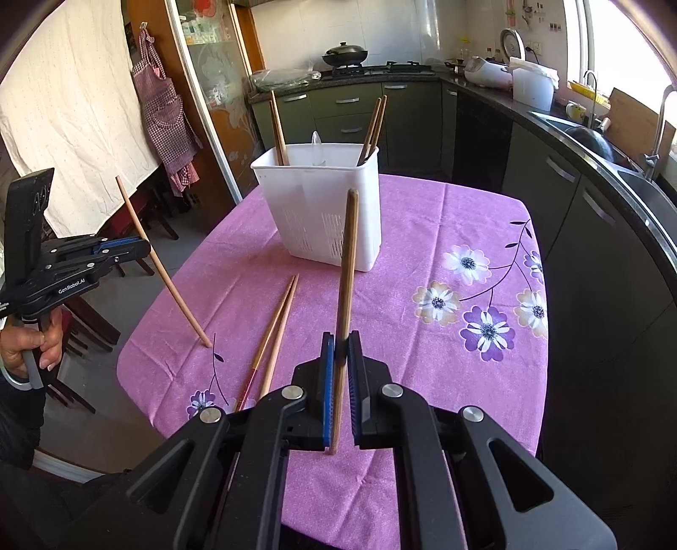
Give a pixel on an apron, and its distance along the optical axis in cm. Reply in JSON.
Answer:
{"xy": [167, 110], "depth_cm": 87.3}

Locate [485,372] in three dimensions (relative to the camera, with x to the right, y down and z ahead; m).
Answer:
(0.160, 0.101, 0.234)

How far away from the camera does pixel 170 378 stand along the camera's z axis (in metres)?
0.28

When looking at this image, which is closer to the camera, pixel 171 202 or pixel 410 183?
pixel 410 183

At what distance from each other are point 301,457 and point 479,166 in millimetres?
1354

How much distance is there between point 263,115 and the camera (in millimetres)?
1471

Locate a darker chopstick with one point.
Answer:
(348,262)

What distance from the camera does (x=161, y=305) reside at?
0.38 m

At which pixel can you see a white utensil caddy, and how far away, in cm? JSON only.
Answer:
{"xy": [321, 207], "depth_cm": 28.3}

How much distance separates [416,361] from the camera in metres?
0.26

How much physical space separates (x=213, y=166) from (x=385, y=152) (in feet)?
3.80

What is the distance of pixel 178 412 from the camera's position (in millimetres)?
252

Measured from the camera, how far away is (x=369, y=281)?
1.112ft

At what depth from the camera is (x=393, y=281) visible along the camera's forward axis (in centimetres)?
33.4

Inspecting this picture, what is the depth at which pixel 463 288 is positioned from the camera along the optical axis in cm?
30.7

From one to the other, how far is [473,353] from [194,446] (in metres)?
0.28

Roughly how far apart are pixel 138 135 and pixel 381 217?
129.5 cm

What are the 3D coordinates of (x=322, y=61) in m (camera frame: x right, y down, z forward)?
(-0.106, -1.727, 1.533)

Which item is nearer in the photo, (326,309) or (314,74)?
(326,309)

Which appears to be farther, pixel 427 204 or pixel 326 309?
pixel 427 204
